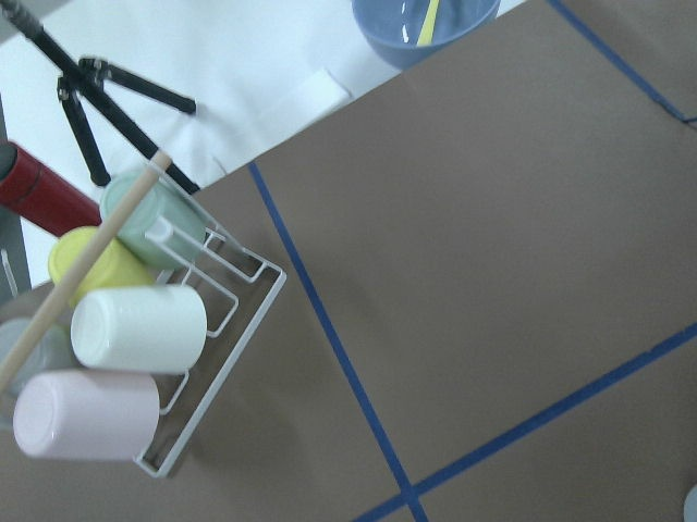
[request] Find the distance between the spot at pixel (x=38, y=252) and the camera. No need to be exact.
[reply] 0.78 m.
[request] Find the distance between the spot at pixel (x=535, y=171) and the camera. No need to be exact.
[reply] 0.51 m.
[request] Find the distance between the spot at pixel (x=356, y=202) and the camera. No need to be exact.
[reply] 0.55 m.
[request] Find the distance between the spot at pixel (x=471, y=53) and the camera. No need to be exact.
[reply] 0.59 m.
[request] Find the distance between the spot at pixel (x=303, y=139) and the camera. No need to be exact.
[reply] 0.60 m.
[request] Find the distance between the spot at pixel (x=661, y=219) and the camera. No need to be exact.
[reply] 0.47 m.
